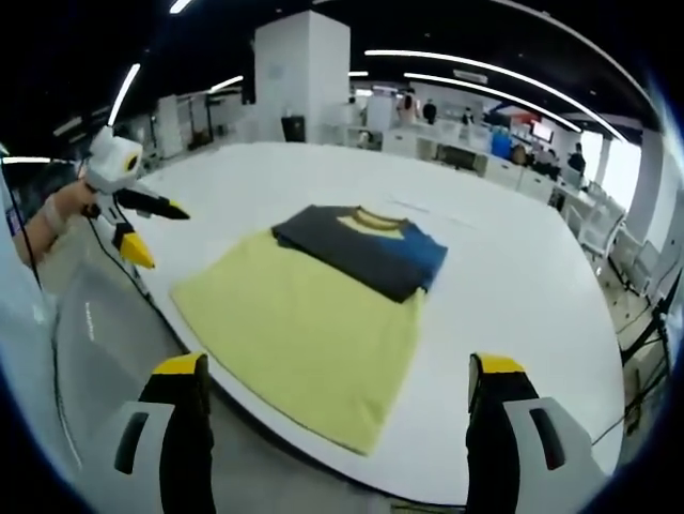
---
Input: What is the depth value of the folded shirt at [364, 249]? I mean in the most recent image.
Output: 16.3 inches
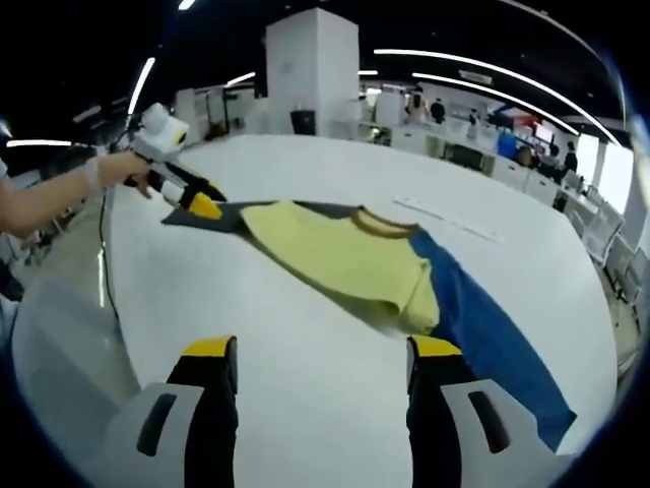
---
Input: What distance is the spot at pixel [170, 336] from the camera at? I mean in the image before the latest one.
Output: 10.0 inches
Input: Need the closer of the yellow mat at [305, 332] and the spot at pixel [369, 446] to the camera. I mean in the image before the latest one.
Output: The spot at pixel [369, 446]
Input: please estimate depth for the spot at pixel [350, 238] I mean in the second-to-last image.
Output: 17.4 inches
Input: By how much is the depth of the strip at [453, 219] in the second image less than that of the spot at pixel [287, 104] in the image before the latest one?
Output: 82.1 inches
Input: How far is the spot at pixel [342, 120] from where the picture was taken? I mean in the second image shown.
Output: 98.2 inches
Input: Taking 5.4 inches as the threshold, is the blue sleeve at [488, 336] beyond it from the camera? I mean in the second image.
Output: Yes
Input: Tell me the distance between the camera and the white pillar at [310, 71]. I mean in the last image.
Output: 85.3 inches
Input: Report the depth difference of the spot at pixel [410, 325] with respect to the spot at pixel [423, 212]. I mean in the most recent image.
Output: -8.6 inches
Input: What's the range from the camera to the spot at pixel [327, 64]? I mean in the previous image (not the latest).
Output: 89.3 inches
